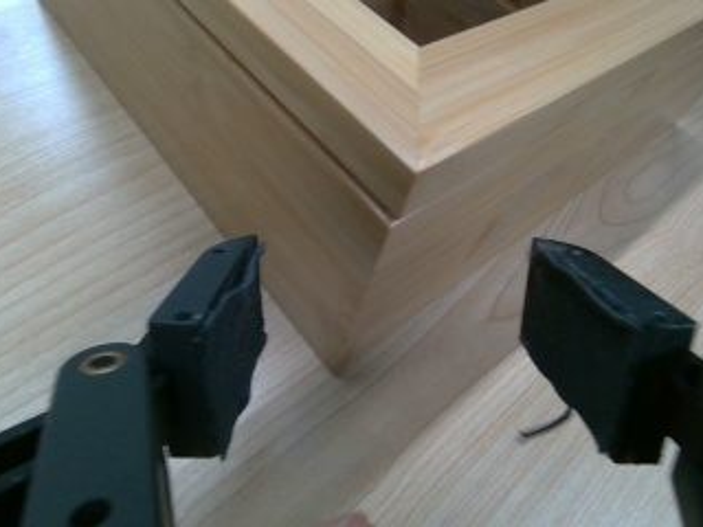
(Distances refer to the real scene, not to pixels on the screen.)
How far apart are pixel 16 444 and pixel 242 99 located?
78 mm

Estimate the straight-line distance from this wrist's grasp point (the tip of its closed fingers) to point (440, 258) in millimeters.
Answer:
21

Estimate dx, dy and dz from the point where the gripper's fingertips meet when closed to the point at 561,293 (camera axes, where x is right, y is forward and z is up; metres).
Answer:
(0.029, -0.027, 0.002)

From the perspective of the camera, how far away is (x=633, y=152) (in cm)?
22.2

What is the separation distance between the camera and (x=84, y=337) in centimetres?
13.9

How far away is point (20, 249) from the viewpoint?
0.494 feet

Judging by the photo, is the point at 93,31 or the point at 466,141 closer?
the point at 466,141

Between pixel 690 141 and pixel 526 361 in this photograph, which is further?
pixel 690 141

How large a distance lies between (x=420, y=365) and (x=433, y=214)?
0.233 feet

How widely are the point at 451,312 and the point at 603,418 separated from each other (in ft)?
0.293

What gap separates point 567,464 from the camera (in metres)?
0.143

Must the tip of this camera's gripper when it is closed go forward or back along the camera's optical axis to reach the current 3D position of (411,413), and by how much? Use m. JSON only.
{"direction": "forward", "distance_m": 0.030}

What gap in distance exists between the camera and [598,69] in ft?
0.337

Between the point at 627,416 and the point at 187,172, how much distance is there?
146mm

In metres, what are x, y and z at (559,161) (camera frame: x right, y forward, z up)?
(0.059, 0.136, 0.029)

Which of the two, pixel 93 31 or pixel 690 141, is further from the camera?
pixel 690 141

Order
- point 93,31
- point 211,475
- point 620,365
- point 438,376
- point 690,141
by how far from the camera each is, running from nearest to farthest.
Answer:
1. point 620,365
2. point 211,475
3. point 438,376
4. point 93,31
5. point 690,141

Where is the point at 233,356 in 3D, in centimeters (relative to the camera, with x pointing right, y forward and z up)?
(-2.0, 8.2, -1.6)

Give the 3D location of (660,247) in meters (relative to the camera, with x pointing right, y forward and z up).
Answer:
(0.130, 0.200, 0.007)

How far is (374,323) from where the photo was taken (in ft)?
0.429

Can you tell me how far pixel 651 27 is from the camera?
117 millimetres

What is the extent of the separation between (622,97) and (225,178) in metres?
0.113

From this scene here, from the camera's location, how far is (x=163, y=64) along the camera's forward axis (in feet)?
0.445

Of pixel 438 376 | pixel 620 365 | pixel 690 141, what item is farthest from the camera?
pixel 690 141

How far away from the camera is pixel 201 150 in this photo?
0.143m

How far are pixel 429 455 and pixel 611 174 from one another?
160 mm

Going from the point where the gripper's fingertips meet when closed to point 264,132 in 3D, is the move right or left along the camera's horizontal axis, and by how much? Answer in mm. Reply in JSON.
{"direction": "left", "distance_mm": 28}
